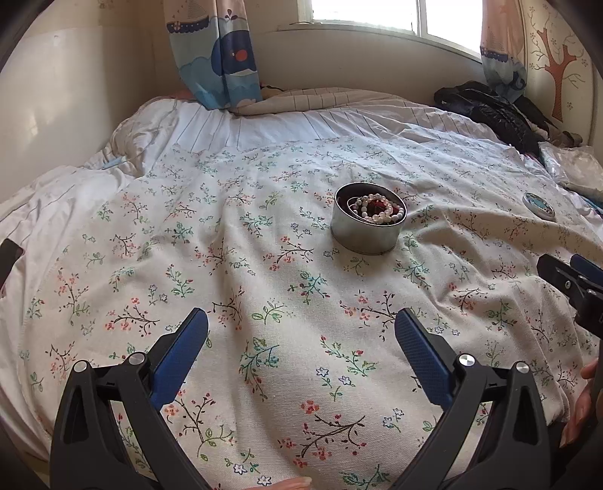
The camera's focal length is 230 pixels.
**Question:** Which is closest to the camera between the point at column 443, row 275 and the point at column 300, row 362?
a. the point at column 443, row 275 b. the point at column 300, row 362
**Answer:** b

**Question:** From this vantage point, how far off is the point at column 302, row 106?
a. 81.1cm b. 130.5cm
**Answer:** a

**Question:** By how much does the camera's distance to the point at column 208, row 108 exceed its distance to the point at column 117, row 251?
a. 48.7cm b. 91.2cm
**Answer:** a

